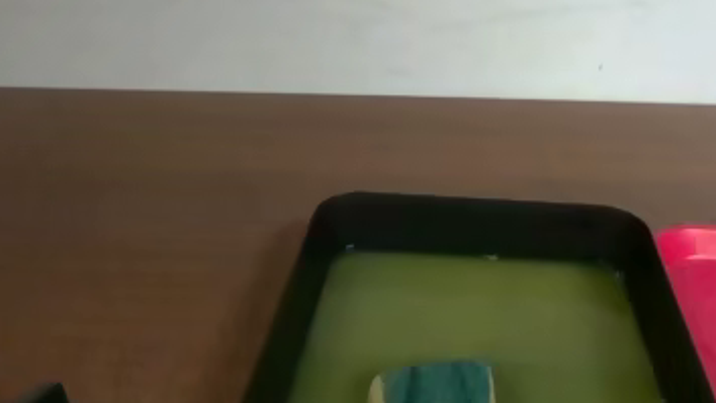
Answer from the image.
**Checking: how far is the spot at [365, 100] from my camera right now in cm? Roughly is fine. Say it as you would aloud.**
Sixty-one centimetres.

**Is the spot at [183, 359] nearer than 14 centimetres to the camera or not?**
No.

**If you measured straight from the spot at [694, 140] to the spot at [183, 359] with a ruler, what would you get in cm? Roughly is fine. Say it as you would aloud.**
Forty-three centimetres.

**Report the depth value at the spot at [573, 177]. Answer in cm. Roughly is fine. Say it as you would aloud.**
Forty-eight centimetres.

**how far away is the spot at [694, 140] from the camera in this shot
Answer in cm. Roughly is fine. Say it as you would aloud.**
Fifty-three centimetres.

**Depth to the spot at [25, 150], please. Answer in cm. Roughly is fine. Say it as you would aloud.**
Fifty-five centimetres.

